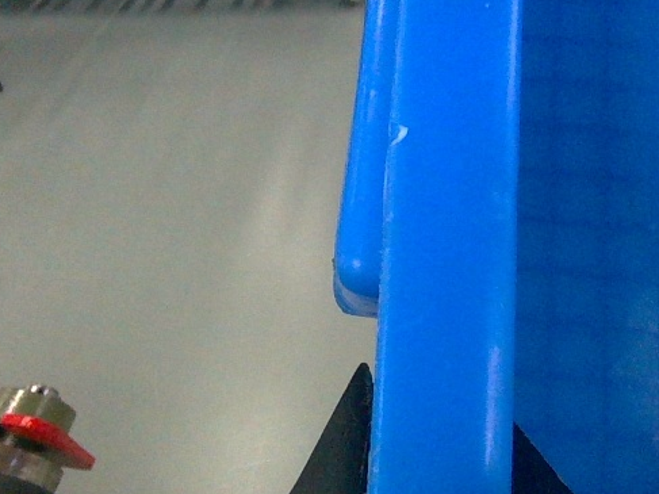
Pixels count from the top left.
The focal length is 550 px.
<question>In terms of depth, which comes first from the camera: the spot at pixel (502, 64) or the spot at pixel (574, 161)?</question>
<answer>the spot at pixel (502, 64)</answer>
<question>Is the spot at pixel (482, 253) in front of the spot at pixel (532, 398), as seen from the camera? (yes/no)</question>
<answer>yes</answer>
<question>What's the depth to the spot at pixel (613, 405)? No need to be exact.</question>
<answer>8 inches</answer>
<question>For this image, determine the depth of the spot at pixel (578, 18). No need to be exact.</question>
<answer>9 inches</answer>
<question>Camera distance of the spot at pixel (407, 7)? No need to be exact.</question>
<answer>3 inches</answer>
